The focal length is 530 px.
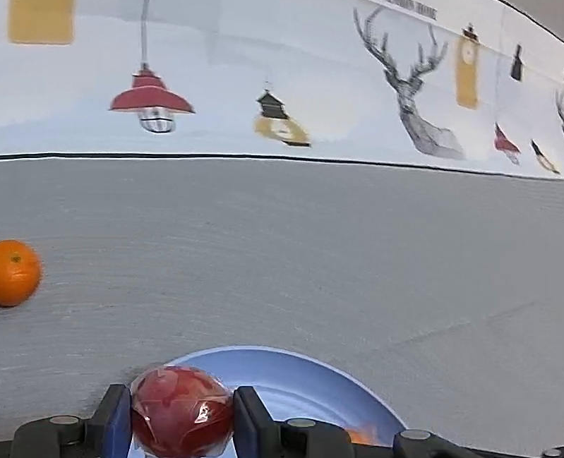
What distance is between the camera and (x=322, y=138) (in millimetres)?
560

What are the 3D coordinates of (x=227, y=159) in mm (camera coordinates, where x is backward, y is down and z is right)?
(-462, -62, -47)

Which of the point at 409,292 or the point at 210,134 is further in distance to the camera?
the point at 210,134

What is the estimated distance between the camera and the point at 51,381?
246 mm

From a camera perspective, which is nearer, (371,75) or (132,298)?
(132,298)

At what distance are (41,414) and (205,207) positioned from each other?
21.3 cm

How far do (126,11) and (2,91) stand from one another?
0.143 m

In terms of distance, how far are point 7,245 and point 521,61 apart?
90.2 centimetres

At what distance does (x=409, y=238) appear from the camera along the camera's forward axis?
499 millimetres

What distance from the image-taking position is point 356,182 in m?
0.531

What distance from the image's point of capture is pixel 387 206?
0.523 meters

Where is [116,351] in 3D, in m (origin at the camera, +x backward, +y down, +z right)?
(-0.278, 0.069, -0.092)

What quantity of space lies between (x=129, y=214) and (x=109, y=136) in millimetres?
91

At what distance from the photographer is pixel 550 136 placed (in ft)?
3.192

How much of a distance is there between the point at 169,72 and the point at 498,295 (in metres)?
0.390

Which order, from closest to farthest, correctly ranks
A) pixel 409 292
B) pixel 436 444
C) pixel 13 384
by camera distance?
pixel 436 444
pixel 13 384
pixel 409 292

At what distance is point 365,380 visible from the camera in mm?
342

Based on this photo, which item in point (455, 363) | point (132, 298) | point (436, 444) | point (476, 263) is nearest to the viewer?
point (436, 444)

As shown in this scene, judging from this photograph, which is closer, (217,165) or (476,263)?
(217,165)

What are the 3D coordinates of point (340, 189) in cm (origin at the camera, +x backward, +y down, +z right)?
(-50.6, -3.8, 5.7)

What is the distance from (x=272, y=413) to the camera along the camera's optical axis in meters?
0.284

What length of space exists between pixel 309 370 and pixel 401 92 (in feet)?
1.600

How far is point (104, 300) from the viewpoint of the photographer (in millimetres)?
300
